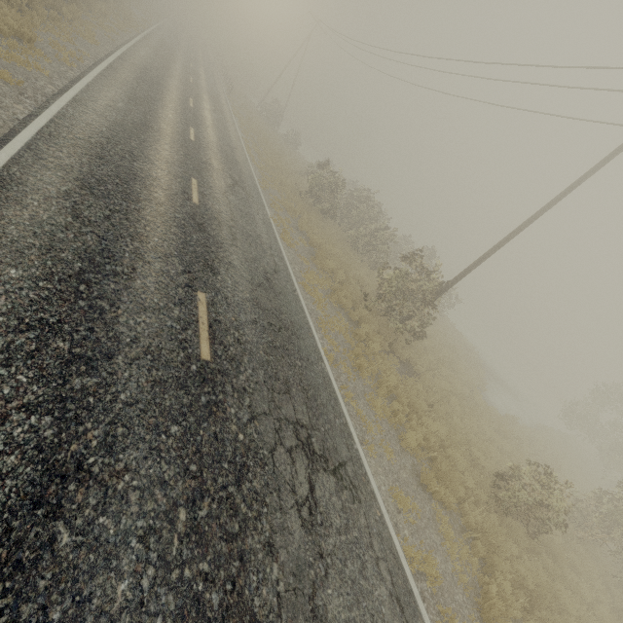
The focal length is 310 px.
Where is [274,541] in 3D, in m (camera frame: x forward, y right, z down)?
(4.04, -0.49, 2.98)

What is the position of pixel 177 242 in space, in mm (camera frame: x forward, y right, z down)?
(7195, -3092, -1585)

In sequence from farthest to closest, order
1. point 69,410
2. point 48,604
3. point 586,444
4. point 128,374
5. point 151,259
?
point 586,444
point 151,259
point 128,374
point 69,410
point 48,604

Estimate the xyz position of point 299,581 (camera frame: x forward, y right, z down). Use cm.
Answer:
(392, -15, 340)

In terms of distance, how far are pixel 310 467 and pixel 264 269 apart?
5.91 m

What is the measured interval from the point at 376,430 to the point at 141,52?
24.0 meters

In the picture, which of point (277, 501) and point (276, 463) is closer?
point (277, 501)

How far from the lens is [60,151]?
22.0 feet

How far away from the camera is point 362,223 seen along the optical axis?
22641 mm

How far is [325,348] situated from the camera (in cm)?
871

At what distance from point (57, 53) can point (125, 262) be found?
10275mm

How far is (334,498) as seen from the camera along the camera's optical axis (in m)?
5.26

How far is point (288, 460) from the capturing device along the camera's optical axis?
5.10m

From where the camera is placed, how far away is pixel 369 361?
10.3 metres

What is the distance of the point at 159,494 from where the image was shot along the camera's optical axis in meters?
3.52

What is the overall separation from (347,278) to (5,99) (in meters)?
12.1

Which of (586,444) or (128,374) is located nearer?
(128,374)

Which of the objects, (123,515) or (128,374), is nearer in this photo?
(123,515)

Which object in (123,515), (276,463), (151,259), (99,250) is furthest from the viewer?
(151,259)

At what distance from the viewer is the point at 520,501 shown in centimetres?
905

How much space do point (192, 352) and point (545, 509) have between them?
36.4 ft

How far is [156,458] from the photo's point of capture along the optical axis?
12.3 ft
